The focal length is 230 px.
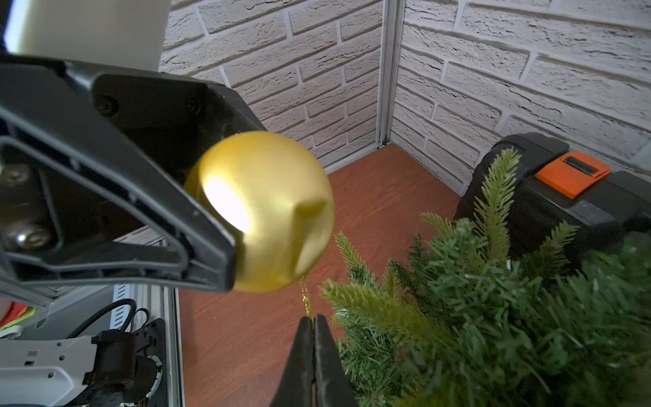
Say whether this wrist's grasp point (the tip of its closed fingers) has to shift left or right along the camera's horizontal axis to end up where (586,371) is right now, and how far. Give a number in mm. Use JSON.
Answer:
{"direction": "right", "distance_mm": 109}

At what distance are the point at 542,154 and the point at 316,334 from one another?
309mm

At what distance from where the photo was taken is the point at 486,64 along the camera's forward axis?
1.208ft

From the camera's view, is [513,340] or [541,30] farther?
[541,30]

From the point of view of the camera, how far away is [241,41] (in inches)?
18.10

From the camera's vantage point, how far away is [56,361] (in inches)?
12.47

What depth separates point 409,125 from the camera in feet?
1.865

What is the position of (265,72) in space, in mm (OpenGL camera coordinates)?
(-111, 271, -521)

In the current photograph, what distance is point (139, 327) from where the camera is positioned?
50.1 cm

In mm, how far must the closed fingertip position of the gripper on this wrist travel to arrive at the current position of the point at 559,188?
276

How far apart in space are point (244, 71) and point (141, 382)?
1.940ft

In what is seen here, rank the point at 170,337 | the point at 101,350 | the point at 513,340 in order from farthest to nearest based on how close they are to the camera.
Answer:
1. the point at 170,337
2. the point at 101,350
3. the point at 513,340

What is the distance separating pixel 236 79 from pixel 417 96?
15.95 inches

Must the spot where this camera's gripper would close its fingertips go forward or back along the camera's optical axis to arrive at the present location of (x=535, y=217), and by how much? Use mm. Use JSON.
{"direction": "forward", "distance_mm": 134}

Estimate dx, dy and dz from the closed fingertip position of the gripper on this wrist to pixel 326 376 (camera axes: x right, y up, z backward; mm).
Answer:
(3, 4, 31)

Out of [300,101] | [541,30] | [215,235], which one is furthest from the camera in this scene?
[300,101]

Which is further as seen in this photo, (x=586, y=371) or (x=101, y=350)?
(x=101, y=350)

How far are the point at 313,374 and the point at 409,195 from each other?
578 mm

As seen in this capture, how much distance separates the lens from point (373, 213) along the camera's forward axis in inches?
22.21

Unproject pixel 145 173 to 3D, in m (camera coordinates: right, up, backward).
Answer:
(-0.053, 0.008, -0.072)

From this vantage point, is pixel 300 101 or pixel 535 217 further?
pixel 300 101

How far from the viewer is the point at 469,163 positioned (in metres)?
0.480

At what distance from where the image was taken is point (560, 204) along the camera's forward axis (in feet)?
0.696

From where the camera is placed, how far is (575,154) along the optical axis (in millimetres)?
240

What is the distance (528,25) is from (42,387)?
80.0 centimetres

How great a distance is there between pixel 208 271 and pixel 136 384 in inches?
19.96

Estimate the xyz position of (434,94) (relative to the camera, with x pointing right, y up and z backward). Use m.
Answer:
(0.252, 0.206, -0.478)
